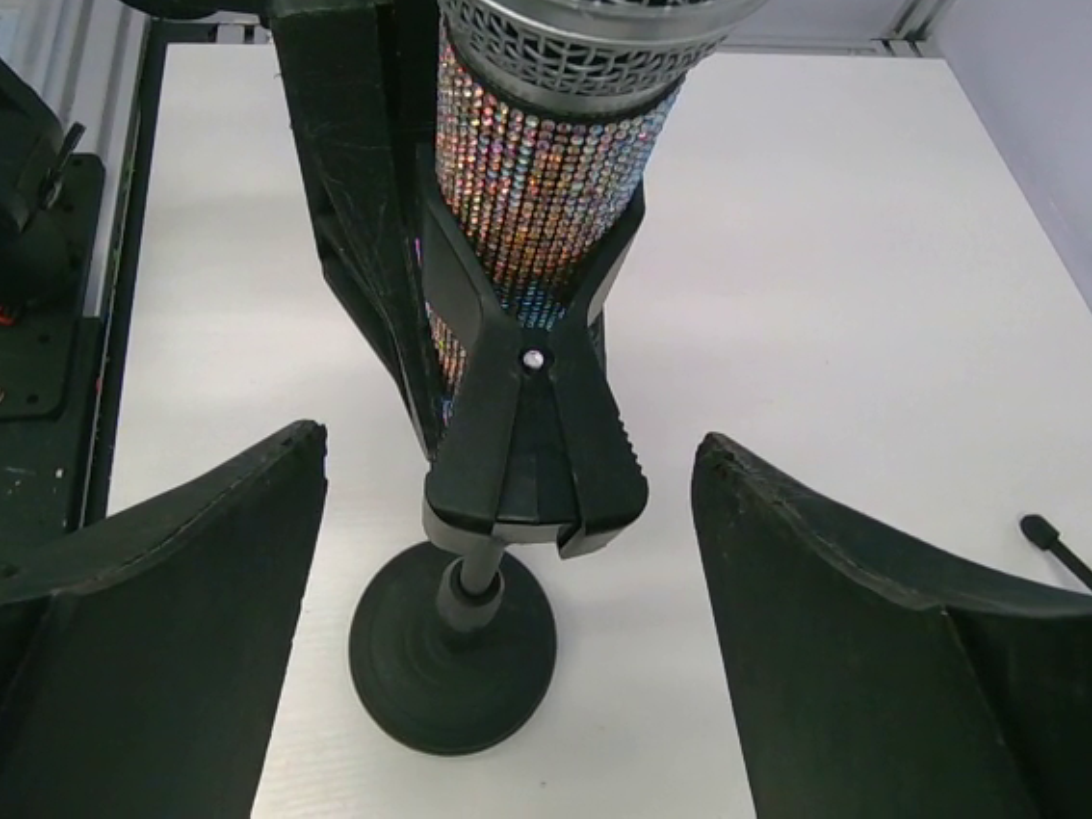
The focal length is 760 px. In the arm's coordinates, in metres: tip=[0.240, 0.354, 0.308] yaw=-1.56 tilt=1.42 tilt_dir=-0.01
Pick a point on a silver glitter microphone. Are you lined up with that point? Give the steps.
Silver glitter microphone: at (582, 0)
Going straight down, the gripper lands at: (504, 446)
Error right in the picture ≈ -0.003 m
Error up in the picture ≈ 0.017 m
Picture right, in the arm's axes = (cos(yaw), sin(yaw)) = (cos(-1.56), sin(-1.56)) = (0.011, -1.000)
Picture up, in the arm's axes = (-sin(yaw), cos(yaw)) = (1.000, 0.011)
Move = error right × picture right + error up × picture up = -0.003 × (0.011, -1.000) + 0.017 × (1.000, 0.011) = (0.017, 0.003) m
Target = tip + move = (0.240, 0.354) + (0.017, 0.003) = (0.257, 0.357) m
Distance to move = √(0.017² + 0.003²) = 0.017 m
Lined up (within 0.02 m)? 0.017 < 0.02, so yes
